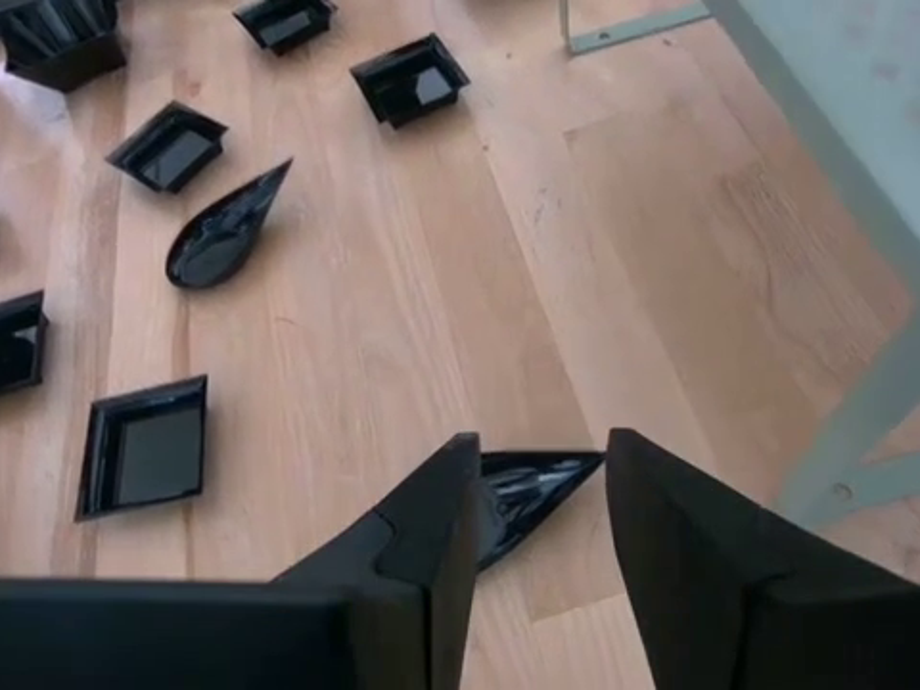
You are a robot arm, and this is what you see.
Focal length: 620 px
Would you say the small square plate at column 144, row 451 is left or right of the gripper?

Left.

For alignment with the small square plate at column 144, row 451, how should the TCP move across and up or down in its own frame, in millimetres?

Left: 173mm / down: 97mm.

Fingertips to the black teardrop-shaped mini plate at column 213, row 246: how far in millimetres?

Around 299mm.

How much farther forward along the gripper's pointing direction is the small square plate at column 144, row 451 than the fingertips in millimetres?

Around 167mm.

